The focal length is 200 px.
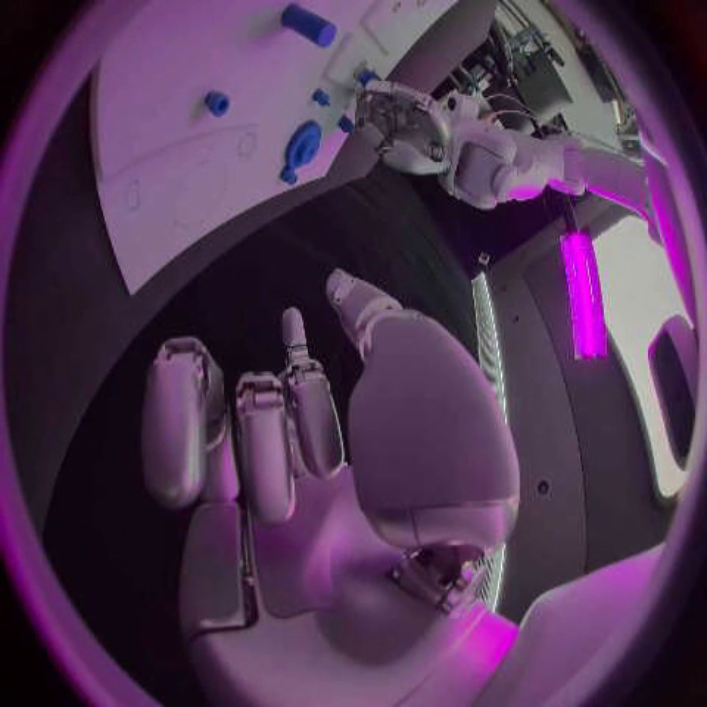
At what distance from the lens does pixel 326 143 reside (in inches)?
10.01

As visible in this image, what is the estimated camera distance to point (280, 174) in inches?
8.81

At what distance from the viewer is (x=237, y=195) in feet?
0.606

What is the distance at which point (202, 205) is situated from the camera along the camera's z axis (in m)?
0.146

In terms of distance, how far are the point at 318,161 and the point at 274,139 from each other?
147mm

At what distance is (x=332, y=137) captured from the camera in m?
0.251

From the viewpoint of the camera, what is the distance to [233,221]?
224 mm

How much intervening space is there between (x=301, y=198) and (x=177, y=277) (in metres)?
0.277

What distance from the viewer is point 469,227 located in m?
2.071

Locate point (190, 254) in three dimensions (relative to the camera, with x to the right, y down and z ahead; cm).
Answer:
(-18.8, -9.5, 18.4)

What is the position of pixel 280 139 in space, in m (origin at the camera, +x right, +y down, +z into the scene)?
(-0.077, -0.197, 0.171)

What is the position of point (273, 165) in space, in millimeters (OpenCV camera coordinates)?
(-94, -190, 199)

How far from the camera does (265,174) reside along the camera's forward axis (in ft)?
0.657

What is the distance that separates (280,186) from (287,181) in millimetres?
23

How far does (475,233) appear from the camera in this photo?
2.081 meters

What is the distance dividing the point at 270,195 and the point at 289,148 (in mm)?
71
